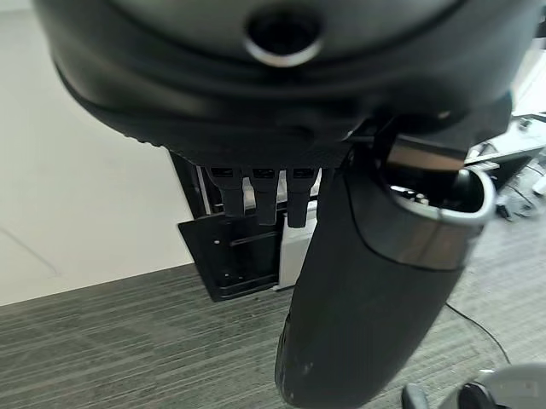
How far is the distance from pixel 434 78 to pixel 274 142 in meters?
0.037

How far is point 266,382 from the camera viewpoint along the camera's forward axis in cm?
76.4

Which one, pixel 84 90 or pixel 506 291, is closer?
pixel 84 90

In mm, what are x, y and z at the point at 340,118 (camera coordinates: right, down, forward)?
(12, -21, 57)

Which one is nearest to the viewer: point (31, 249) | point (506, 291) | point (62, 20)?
point (62, 20)

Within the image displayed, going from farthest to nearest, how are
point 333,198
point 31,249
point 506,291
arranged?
point 506,291, point 31,249, point 333,198

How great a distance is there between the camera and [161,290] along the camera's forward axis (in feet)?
2.957

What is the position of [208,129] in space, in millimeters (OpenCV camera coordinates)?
(-18, -20, 60)

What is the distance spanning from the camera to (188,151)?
0.237ft

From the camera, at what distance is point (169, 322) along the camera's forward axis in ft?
2.774

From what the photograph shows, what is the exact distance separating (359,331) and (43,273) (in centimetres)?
111.5

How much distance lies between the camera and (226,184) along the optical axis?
0.433ft

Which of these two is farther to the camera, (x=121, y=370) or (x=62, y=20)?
(x=121, y=370)

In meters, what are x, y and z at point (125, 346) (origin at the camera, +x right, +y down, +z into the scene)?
(-0.499, 0.407, 0.799)

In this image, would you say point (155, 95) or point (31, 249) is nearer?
point (155, 95)

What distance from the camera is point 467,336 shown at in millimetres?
866

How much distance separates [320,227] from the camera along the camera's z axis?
0.258 feet

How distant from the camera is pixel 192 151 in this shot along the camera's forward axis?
72 mm

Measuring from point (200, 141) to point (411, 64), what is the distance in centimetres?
4.9

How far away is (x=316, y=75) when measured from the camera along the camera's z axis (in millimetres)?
49
